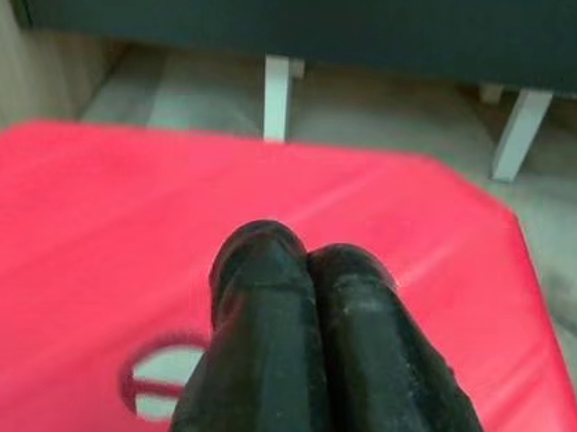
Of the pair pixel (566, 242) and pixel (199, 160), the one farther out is pixel (566, 242).
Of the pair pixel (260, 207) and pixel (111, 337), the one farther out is pixel (260, 207).
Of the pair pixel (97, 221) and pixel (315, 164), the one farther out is pixel (315, 164).
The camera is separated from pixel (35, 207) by 22.0 centimetres.
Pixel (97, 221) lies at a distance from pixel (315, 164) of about 9.8 centimetres.
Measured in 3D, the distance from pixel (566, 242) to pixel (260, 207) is 80.1 centimetres.
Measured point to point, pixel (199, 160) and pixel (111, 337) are 9.8 centimetres apart.
